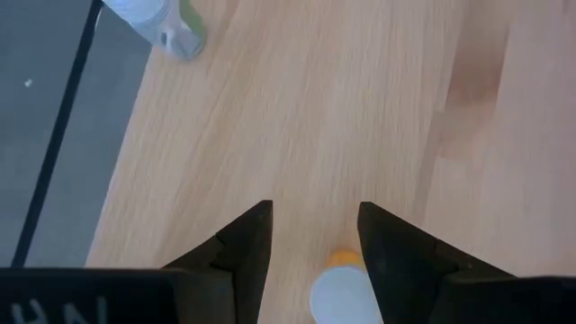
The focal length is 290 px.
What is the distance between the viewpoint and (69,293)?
3.5 centimetres

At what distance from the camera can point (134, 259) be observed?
0.185m

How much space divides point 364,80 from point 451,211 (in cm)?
19.1

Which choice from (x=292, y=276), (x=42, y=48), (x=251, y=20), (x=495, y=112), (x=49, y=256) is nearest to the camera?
(x=292, y=276)

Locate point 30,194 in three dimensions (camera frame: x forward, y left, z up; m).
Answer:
(1.123, 1.015, -0.115)

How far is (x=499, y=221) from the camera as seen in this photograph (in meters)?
0.279

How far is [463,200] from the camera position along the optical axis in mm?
288

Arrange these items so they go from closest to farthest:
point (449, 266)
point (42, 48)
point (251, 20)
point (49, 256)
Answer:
point (449, 266)
point (251, 20)
point (49, 256)
point (42, 48)

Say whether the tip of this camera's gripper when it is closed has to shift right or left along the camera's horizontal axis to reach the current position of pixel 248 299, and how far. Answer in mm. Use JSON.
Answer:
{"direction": "left", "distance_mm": 20}

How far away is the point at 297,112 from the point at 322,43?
46 mm

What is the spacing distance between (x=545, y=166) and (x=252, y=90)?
290 millimetres

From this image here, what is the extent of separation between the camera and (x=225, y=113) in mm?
187

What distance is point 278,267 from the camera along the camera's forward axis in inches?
6.60

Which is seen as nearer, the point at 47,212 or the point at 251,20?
the point at 251,20

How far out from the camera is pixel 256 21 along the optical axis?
19.1 centimetres

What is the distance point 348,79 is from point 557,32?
0.911 ft

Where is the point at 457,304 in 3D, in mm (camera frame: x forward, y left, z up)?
(52, -30, -25)

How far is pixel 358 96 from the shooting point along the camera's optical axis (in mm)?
171

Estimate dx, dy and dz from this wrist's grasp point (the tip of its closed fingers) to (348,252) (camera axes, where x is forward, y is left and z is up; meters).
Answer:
(0.049, -0.022, -0.029)

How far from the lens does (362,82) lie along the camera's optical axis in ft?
0.564

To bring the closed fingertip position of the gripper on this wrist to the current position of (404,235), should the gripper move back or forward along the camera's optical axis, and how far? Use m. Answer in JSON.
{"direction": "back", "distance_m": 0.034}

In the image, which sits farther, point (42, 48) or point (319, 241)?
point (42, 48)

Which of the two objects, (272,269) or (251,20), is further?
(251,20)

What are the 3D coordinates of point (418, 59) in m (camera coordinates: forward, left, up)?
(0.167, -0.074, 0.061)

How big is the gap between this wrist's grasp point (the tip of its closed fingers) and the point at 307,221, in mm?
60

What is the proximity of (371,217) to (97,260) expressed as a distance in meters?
0.187

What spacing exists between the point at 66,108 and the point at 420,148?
4.620 feet
